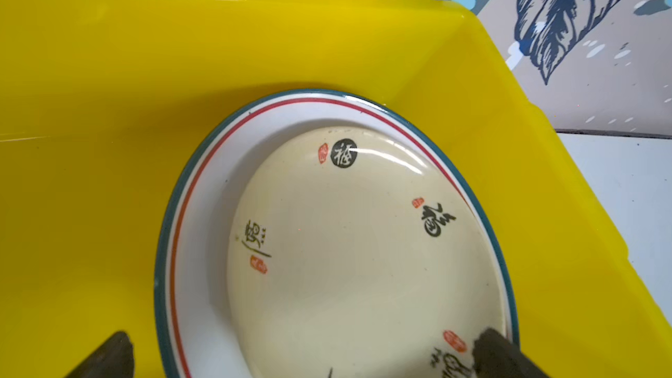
**displacement to the yellow plastic bin at (15, 96), fingertip origin, gripper axes
I need it in millimetres.**
Left: 130 mm, up: 35 mm, forward: 94 mm

